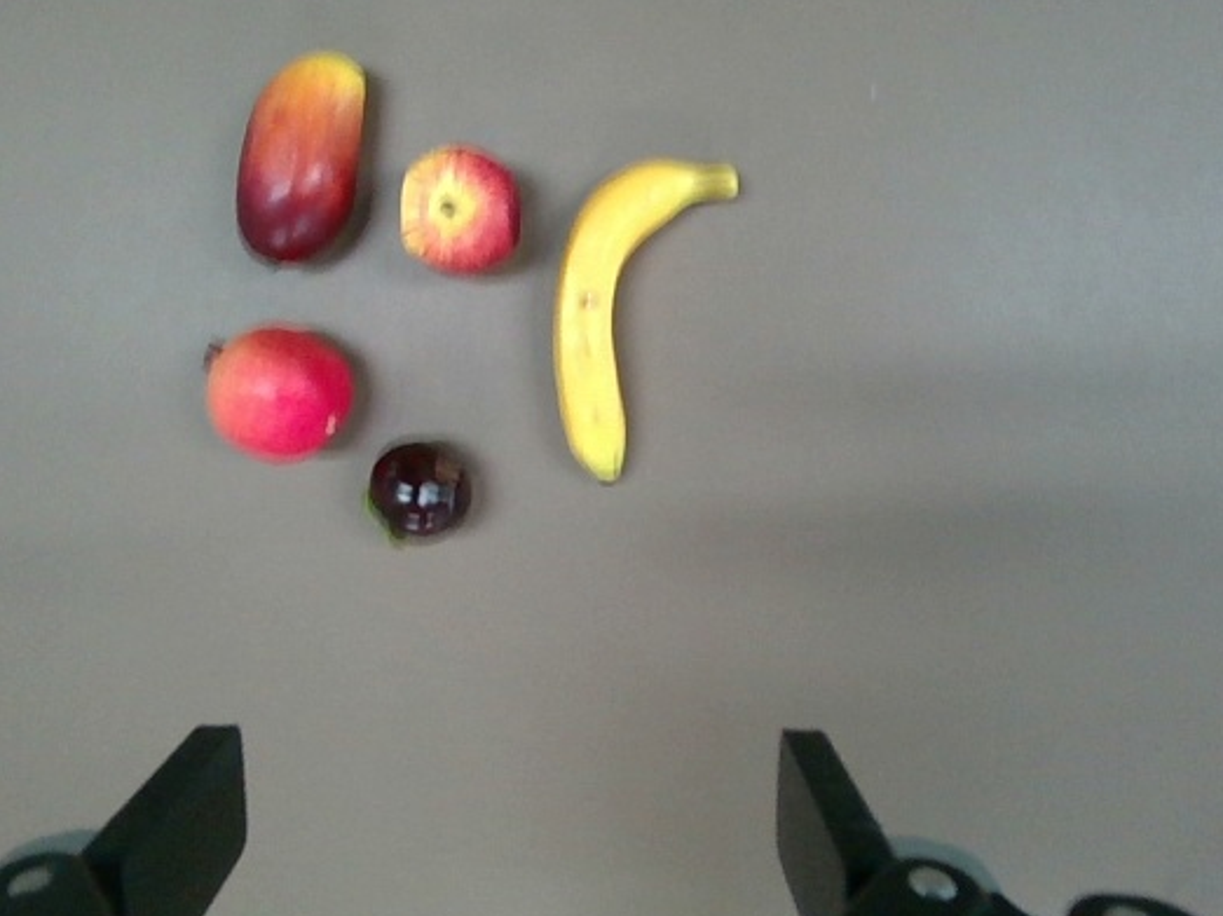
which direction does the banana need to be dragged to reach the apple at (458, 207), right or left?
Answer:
left
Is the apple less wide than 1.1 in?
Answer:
No
